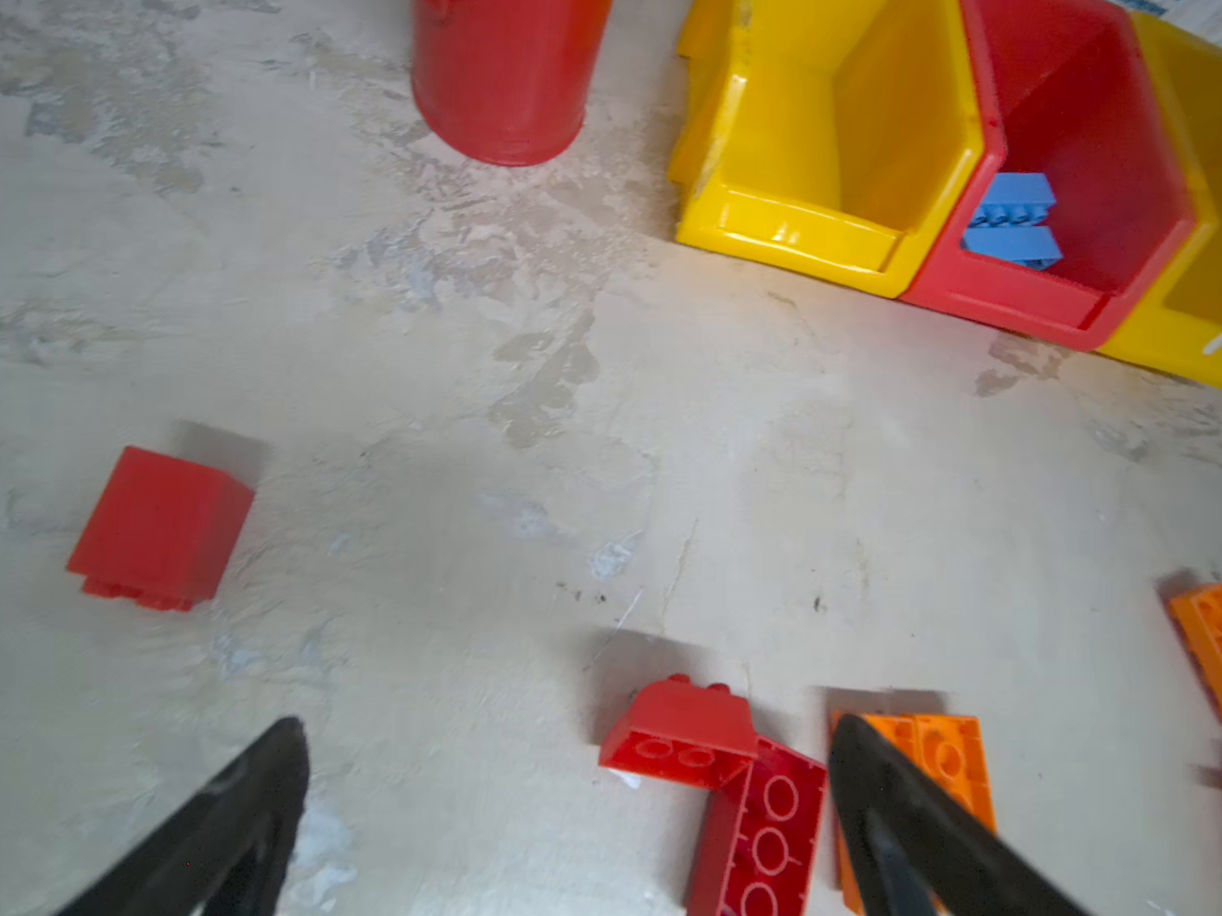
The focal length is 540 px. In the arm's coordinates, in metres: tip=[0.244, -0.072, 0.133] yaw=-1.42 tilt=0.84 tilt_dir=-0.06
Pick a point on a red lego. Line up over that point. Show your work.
Red lego: at (153, 551)
Going straight down, the gripper lands at: (488, 688)
Offset right in the picture ≈ -0.108 m
Offset up in the picture ≈ 0.040 m
Picture right, in the arm's axes = (cos(yaw), sin(yaw)) = (cos(-1.42), sin(-1.42)) = (0.150, -0.989)
Picture up, in the arm's axes = (-sin(yaw), cos(yaw)) = (0.989, 0.150)
Move = offset right × picture right + offset up × picture up = -0.108 × (0.150, -0.989) + 0.040 × (0.989, 0.150) = (0.023, 0.113) m
New position = tip + move = (0.244, -0.072) + (0.023, 0.113) = (0.267, 0.041) m
Distance to move = √(0.023² + 0.113²) = 0.115 m
Lined up to begin with (within 0.02 m)? 0.115 ≥ 0.02, so no
